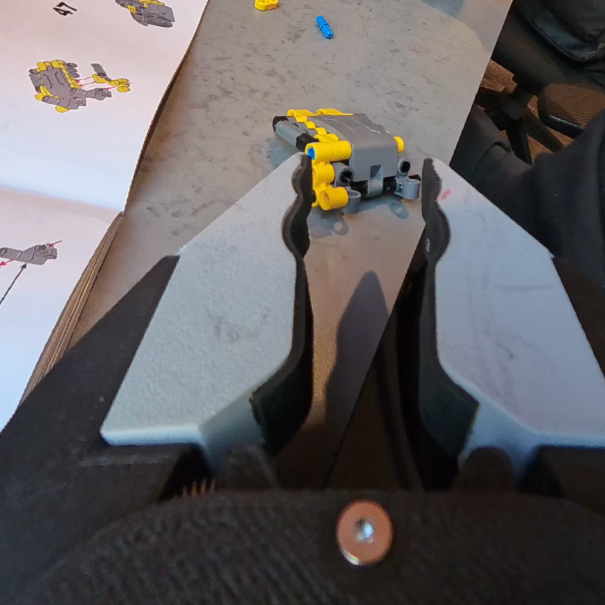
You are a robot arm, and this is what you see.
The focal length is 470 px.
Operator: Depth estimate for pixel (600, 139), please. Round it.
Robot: 0.22m
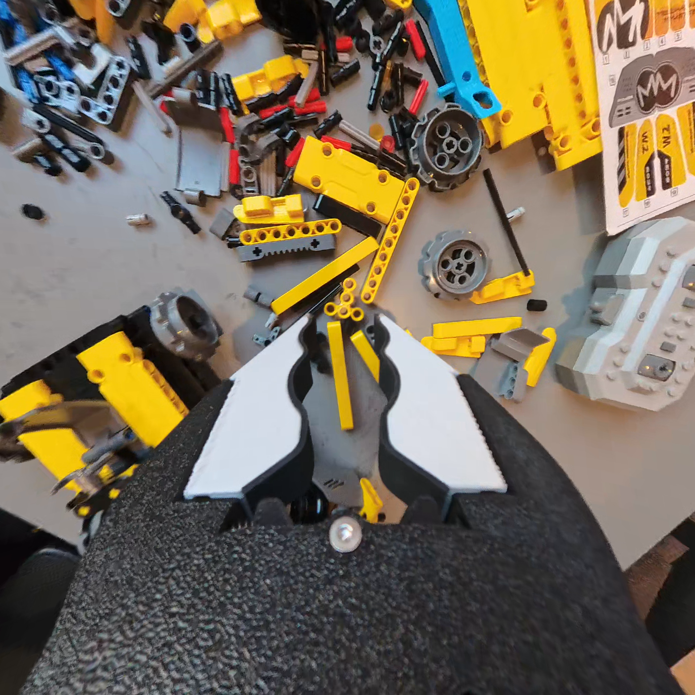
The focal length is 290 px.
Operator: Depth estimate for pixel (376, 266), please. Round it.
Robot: 0.17m
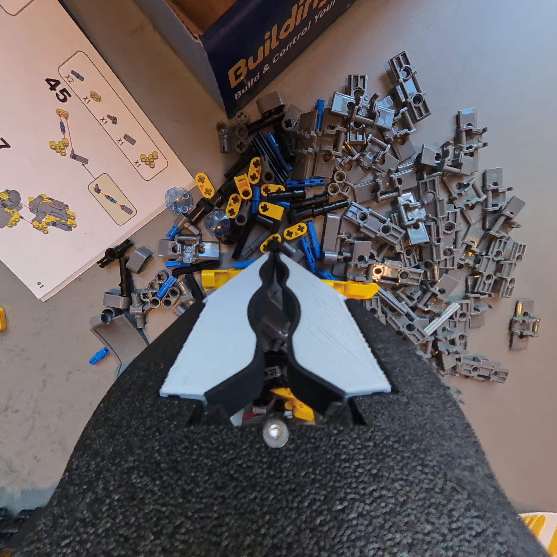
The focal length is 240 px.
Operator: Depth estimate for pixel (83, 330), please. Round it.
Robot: 0.16m
